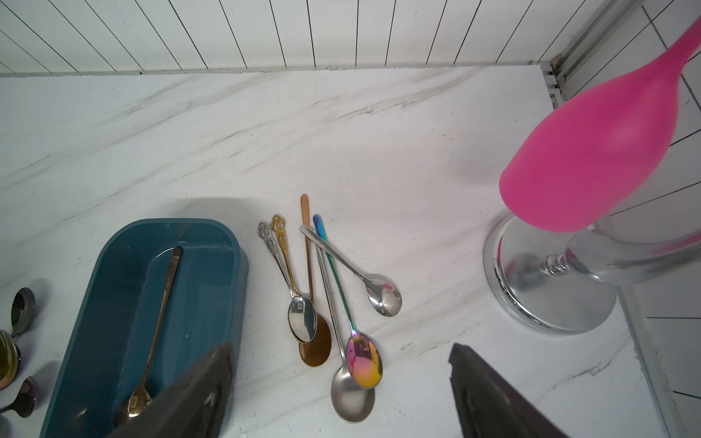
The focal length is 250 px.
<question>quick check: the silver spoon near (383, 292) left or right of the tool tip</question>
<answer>right</answer>
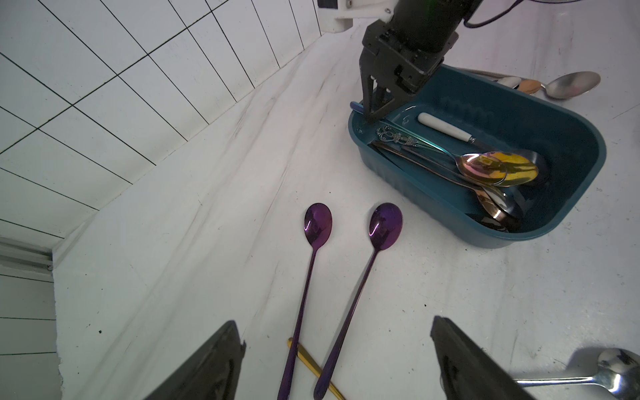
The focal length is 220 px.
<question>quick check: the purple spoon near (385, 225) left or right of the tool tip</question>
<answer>right</answer>
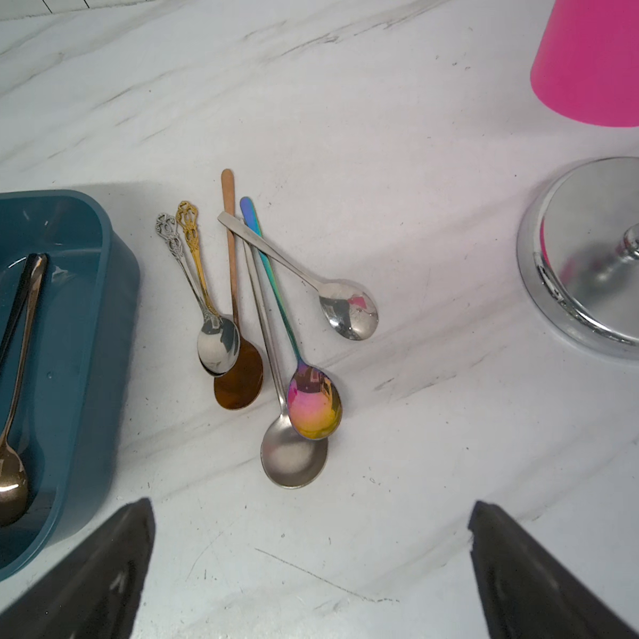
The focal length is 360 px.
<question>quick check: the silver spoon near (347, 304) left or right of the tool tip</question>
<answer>right</answer>
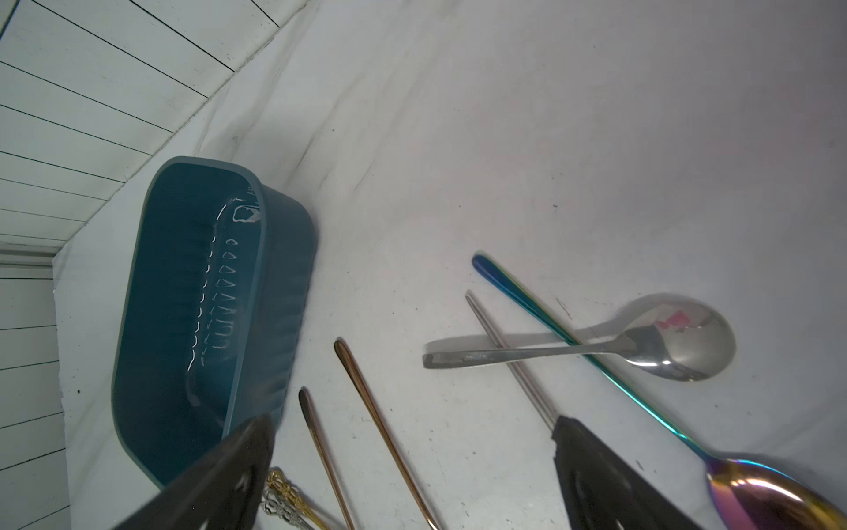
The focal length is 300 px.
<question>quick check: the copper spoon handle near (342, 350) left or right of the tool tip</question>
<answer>left</answer>
